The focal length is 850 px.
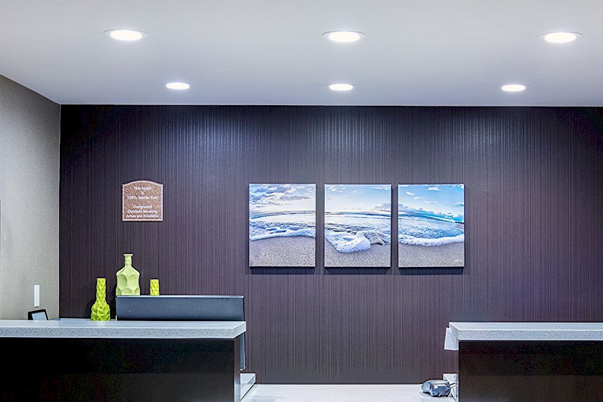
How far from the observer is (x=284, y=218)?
582cm

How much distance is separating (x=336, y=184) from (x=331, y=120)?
0.44 metres

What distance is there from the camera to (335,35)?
400cm

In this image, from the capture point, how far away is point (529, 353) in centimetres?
353

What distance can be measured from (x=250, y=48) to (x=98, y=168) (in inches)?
81.9

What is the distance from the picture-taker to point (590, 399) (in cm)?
355

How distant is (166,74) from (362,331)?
2.14 m

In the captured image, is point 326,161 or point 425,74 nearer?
point 425,74

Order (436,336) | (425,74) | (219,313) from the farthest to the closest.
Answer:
(436,336)
(425,74)
(219,313)

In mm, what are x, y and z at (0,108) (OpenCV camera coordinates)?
(-1691, -512, 4958)

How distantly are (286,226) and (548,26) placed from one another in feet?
8.31

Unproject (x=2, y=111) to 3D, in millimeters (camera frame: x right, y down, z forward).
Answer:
(-1689, -498, 4992)

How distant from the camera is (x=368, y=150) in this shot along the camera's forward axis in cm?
585

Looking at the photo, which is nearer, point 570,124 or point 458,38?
point 458,38

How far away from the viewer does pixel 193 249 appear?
5867mm

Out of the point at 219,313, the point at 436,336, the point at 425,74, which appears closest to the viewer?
the point at 219,313

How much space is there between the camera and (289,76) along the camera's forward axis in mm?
4924

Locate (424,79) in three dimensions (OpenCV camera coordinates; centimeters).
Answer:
(71, -69, 493)

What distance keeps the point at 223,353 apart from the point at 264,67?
69.8 inches

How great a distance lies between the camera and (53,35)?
4074 mm

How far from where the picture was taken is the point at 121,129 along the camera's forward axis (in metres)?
5.95

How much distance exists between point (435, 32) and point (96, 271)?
3072mm
